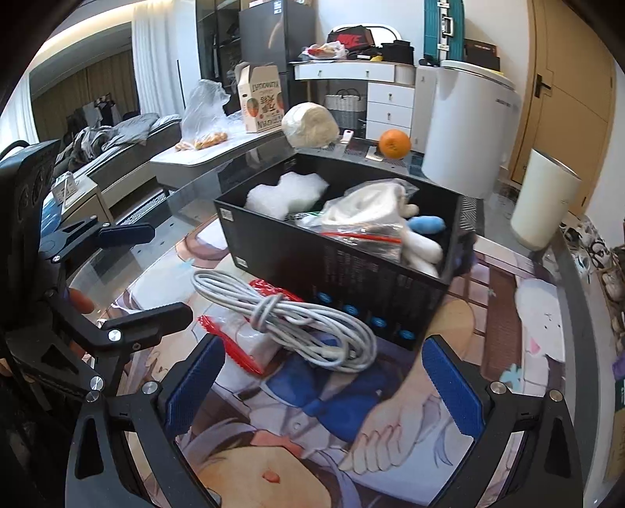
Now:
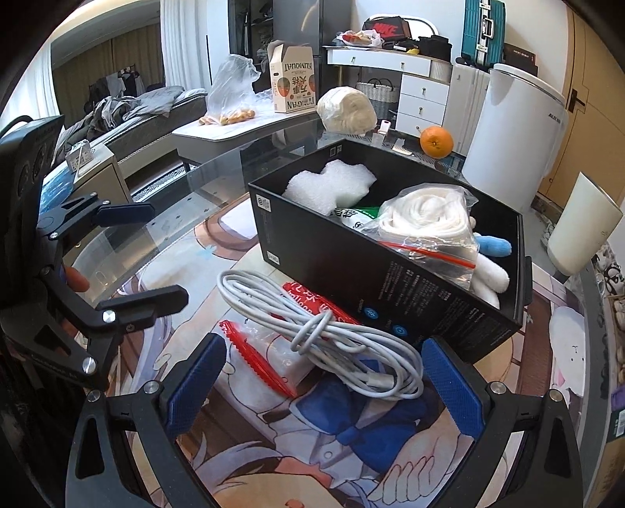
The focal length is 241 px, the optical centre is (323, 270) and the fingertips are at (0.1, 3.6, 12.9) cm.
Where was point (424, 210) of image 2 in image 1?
[360, 202]
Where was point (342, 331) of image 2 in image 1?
[291, 307]
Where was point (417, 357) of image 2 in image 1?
[366, 329]
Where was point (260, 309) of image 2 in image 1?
[224, 295]
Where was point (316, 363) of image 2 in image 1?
[277, 340]
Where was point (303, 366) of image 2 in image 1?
[269, 346]
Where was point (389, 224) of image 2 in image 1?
[329, 218]
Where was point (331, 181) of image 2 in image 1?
[284, 190]
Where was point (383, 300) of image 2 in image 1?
[329, 283]
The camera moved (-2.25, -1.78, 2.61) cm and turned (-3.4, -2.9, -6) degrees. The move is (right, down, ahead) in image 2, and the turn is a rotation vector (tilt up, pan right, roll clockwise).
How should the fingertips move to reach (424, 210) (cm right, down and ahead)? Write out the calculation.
Same point in image 1: (360, 202)
Lens distortion: too large to triangulate
Depth by eye: about 13.6 cm
Right of the camera: about 6.2 cm
Down from the camera: about -3.7 cm
Offset = (right, down, depth) - fingertips = (6.2, -3.7, 13.6) - (0.1, 3.6, 12.9) = (6.1, -7.3, 0.7) cm
Between the fingers? no
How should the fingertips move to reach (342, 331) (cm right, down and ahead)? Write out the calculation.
Same point in image 1: (291, 307)
Lens distortion: small
Corrected for the turn = (291, 307) rotated by (3.4, 2.9, 6) degrees = (301, 289)
Parallax in y = 289 - 331 = -42 px
Pixels from centre = 289 - 270 = 19 px
Depth = (focal length * move down - pixels from centre * move ahead) / parallax = (241 * (-1.78) - 19 * 2.61) / (-42) = (-428.98 - 49.59) / (-42) = -478.57 / (-42) = 11.4 cm
Right of the camera = (x - centre x) * depth / focal length = (342 - 323) * 11.4 / 241 = 0.9 cm
Down from the camera = (y - centre y) * depth / focal length = (331 - 270) * 11.4 / 241 = 2.9 cm
Offset = (right, down, depth) - fingertips = (0.9, 2.9, 11.4) - (0.1, 3.6, 12.9) = (0.8, -0.7, -1.5) cm
Between the fingers? maybe
